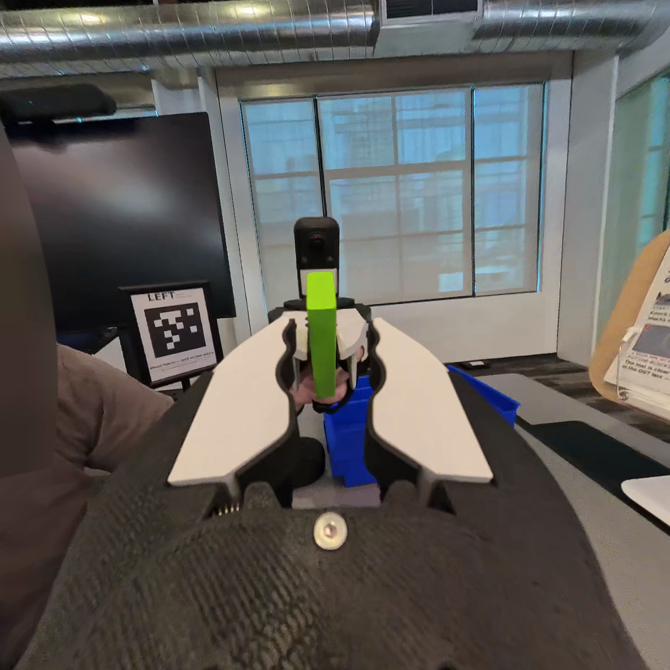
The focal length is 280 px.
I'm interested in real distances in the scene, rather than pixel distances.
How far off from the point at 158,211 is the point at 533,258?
3.447 metres

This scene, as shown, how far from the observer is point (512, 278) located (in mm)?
3076

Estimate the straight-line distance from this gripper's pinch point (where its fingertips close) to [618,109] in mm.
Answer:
4027

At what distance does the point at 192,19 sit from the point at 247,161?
0.959 meters

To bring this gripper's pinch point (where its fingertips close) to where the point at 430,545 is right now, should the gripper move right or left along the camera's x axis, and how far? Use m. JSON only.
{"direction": "right", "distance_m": 0.018}

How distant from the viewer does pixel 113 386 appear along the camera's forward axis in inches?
14.69

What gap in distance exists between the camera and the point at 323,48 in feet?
6.601

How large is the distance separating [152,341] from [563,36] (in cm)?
338.1

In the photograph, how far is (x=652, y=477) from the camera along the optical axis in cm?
38.7

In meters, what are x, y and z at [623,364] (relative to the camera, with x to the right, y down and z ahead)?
(0.374, 0.039, 0.364)

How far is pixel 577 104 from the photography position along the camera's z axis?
8.734 ft

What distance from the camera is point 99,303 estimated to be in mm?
1405

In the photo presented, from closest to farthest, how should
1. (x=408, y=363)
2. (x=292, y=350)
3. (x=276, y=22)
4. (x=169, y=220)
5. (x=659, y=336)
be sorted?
(x=408, y=363)
(x=292, y=350)
(x=659, y=336)
(x=169, y=220)
(x=276, y=22)

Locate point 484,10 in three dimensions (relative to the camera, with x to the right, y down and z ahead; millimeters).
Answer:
(1014, -2199, 1905)

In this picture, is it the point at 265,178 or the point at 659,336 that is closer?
the point at 659,336

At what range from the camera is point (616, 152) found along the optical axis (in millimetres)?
2603

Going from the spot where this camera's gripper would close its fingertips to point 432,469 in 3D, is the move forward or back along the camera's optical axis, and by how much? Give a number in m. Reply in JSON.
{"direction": "back", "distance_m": 0.081}

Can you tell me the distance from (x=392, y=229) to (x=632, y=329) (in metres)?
2.826

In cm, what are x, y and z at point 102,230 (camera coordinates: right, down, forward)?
(-111.3, -49.9, 134.8)

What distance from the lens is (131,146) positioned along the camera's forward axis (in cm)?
129.9

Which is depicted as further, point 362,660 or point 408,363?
point 408,363

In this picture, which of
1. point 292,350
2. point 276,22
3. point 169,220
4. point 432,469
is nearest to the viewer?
point 432,469

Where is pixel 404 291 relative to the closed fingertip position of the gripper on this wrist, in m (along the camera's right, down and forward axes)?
(0.760, -0.471, 2.919)

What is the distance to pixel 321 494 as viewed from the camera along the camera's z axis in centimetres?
42.0

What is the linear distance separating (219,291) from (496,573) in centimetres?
155.5

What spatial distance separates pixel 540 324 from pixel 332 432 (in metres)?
3.473

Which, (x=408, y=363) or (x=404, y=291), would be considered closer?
(x=408, y=363)
